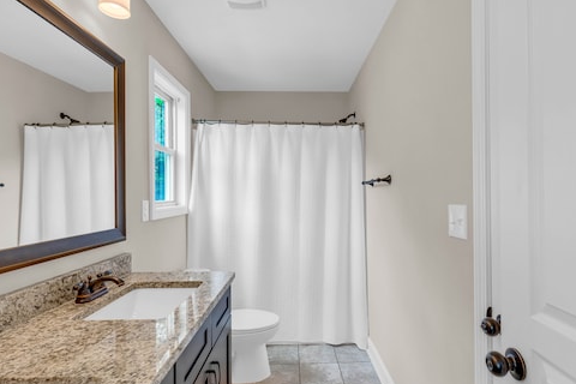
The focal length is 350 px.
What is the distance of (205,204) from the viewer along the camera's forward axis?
2.95m

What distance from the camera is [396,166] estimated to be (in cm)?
204

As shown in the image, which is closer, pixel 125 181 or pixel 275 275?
pixel 125 181

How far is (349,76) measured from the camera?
10.5 feet

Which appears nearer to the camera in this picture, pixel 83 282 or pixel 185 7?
pixel 83 282

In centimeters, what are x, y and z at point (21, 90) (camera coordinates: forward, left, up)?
(114, 83, 32)

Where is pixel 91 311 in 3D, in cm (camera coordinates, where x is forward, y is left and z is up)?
(123, 68, -41)

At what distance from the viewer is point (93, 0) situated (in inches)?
60.7

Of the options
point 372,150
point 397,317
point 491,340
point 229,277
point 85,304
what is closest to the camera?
point 491,340

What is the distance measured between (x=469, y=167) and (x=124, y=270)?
1.59m

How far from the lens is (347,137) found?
297cm

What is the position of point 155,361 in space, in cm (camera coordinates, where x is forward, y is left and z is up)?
(83, 31, -40)

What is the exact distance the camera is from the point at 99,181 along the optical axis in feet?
5.08

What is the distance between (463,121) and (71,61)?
1.48 meters

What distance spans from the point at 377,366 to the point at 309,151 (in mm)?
1744

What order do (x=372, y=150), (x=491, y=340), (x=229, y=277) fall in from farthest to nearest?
(x=372, y=150) > (x=229, y=277) > (x=491, y=340)

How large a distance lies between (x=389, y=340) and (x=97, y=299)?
173 centimetres

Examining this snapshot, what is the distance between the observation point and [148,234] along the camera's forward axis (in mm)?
2081

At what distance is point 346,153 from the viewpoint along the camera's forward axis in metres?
2.97

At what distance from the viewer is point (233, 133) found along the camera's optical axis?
2992 mm

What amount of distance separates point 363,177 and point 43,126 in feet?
7.46

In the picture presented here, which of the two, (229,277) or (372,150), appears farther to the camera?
(372,150)

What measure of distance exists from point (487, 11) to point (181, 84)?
83.2 inches
